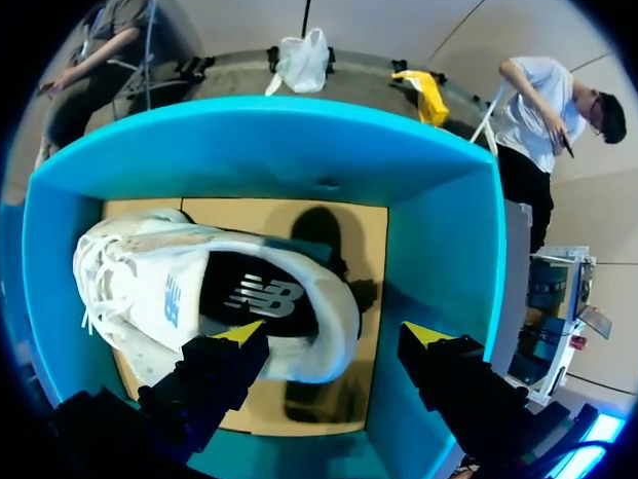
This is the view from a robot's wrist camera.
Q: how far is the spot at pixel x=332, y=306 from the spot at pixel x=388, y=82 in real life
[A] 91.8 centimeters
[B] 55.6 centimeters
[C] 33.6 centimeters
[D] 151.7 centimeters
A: [D]
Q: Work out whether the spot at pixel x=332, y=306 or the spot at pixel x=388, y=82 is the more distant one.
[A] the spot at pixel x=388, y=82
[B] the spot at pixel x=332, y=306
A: [A]
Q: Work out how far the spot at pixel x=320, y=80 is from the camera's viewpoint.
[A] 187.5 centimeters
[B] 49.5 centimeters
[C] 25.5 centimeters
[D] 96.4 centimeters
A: [D]
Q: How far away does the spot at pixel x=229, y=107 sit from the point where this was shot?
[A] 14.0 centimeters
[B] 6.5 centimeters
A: [B]
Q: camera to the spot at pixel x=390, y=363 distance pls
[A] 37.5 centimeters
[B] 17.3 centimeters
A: [B]
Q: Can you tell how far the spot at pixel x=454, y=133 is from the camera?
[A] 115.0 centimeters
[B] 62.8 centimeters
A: [A]
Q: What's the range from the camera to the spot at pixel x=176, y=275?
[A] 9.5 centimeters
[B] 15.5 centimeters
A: [A]
